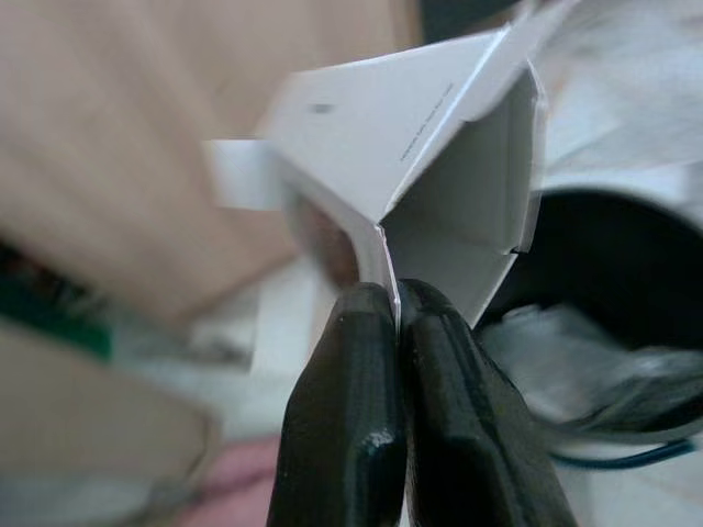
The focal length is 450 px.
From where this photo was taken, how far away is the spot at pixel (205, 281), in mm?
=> 795 mm
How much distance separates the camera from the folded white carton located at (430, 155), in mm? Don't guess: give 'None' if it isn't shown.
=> 100 mm
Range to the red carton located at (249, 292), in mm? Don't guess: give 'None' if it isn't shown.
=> None
